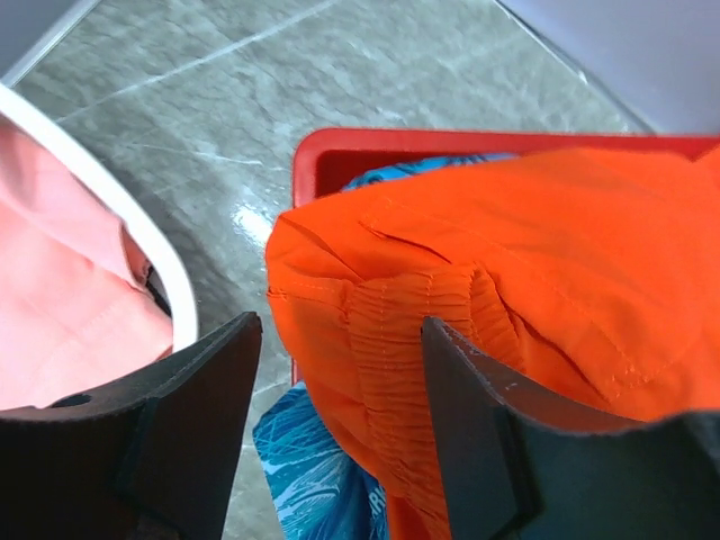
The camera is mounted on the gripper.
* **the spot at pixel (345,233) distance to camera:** 7 inches
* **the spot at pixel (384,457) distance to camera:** 6 inches
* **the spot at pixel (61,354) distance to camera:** 10 inches
